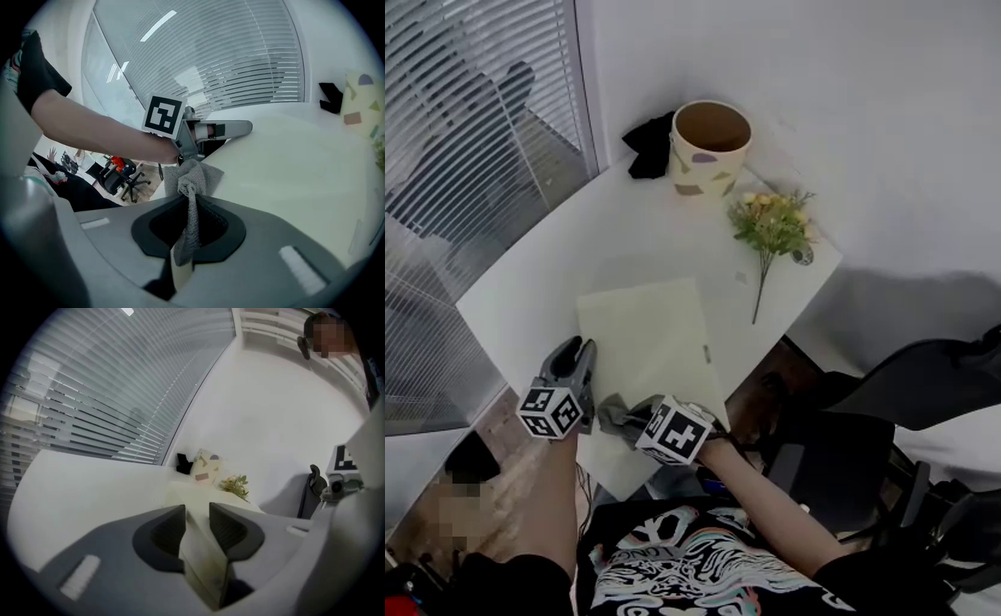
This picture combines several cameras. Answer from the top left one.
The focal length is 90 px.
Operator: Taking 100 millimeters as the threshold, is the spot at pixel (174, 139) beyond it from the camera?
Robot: yes
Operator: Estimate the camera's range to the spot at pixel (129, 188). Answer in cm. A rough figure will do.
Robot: 139
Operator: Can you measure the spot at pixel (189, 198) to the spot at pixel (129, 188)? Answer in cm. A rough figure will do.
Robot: 182
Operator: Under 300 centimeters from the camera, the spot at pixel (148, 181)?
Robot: yes
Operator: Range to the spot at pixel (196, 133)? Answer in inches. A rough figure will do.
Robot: 6
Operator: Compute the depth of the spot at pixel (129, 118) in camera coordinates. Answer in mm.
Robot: 932
